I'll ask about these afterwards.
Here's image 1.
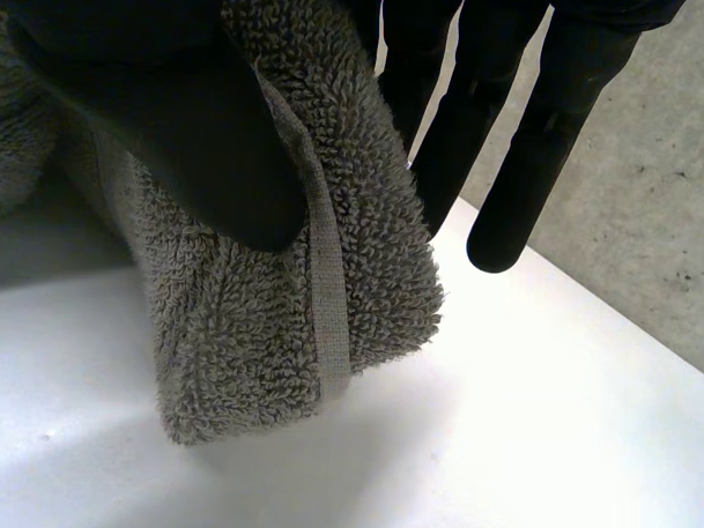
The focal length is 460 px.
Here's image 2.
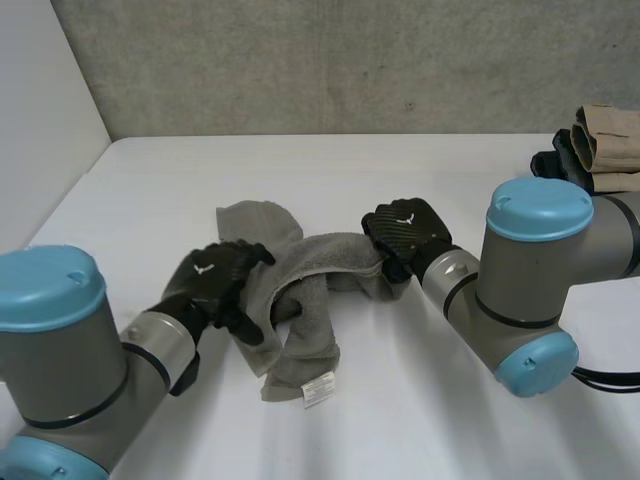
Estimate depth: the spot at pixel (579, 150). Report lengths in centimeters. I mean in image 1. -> 57 cm.
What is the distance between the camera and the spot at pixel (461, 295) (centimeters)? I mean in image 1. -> 36 cm.
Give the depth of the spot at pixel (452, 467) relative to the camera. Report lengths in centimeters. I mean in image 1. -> 21 cm.
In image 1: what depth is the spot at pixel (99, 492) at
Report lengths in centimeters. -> 14 cm.
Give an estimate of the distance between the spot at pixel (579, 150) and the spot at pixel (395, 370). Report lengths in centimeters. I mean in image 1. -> 46 cm.
